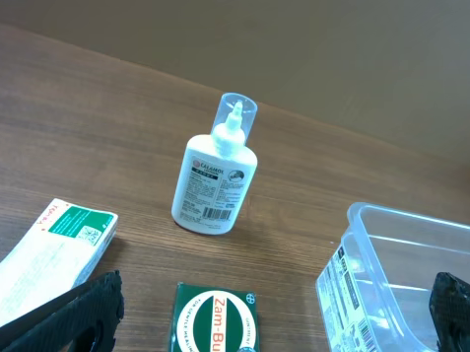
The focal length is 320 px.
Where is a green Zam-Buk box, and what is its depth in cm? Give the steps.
Location: (215, 321)
Opposite edges: (173, 317), (256, 317)
Apparent size = 256 − 173 = 83 px
Actual size ≈ 5.9 cm
Distance from the camera = focal length × actual size ÷ apparent size = 320 × 5.9 ÷ 83 = 22.7 cm
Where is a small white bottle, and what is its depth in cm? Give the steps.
Location: (220, 163)
Opposite edges: (184, 153), (253, 173)
Apparent size = √((253 − 184)² + (173 − 153)²) = 72 px
Actual size ≈ 6.1 cm
Distance from the camera = focal length × actual size ÷ apparent size = 320 × 6.1 ÷ 72 = 27.1 cm
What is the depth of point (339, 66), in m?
0.579
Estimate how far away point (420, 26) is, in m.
0.548
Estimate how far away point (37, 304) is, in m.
0.192
